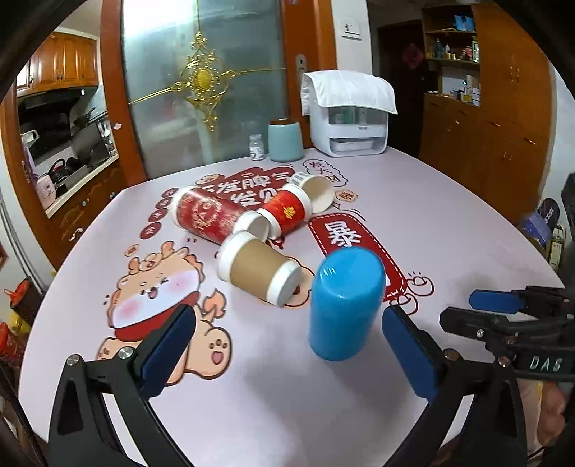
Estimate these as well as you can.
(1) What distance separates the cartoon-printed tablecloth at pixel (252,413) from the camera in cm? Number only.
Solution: 16.0
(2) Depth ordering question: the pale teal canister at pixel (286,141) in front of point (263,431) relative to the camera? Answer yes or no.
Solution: No
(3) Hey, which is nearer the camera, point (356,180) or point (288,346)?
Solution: point (288,346)
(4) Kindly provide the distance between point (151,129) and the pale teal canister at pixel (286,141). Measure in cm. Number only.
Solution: 52.3
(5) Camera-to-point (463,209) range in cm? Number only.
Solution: 40.5
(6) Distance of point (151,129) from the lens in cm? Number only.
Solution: 64.2
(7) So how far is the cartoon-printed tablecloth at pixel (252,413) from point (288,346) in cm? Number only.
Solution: 8.3
